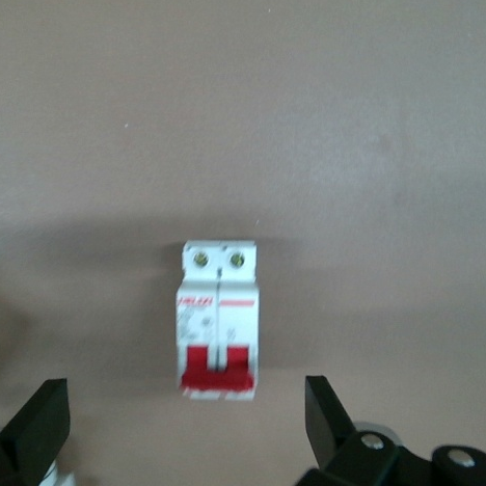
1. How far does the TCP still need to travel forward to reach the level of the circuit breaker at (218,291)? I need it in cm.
2.0 cm
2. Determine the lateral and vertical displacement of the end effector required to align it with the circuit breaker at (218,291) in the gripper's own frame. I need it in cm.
right by 1.3 cm / up by 3.4 cm
